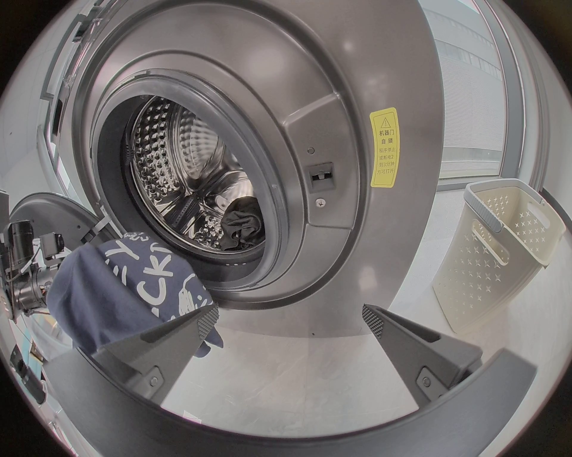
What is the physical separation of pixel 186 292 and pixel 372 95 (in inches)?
9.94

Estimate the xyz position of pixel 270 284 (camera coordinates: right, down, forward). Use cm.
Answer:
(-2.3, 8.3, 21.8)

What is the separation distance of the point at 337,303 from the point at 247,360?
0.394 m

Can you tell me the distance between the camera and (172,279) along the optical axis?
5.88 inches

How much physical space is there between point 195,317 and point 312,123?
13.9 cm

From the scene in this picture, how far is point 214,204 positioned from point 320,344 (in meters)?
0.566

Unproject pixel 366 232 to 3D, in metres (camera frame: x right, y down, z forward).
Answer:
(0.073, 0.004, 0.132)

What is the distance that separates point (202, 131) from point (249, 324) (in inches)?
22.05

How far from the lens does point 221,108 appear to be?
0.284ft

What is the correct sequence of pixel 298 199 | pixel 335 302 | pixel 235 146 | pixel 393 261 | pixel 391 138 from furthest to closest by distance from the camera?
pixel 335 302 > pixel 393 261 > pixel 298 199 > pixel 235 146 > pixel 391 138

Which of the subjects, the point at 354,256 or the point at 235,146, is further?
the point at 354,256

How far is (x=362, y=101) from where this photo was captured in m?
0.071

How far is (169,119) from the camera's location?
1.055 ft

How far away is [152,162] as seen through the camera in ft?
1.115

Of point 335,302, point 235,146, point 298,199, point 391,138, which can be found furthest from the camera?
point 335,302

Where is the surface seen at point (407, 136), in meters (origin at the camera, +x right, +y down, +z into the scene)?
(0.080, -0.061, 0.076)

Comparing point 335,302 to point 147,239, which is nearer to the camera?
point 147,239

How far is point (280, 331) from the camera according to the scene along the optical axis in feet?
1.244

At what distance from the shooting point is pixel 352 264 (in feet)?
0.528

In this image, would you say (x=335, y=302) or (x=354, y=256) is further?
(x=335, y=302)

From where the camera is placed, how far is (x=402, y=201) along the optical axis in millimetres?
106

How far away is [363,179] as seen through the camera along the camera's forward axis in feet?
0.339
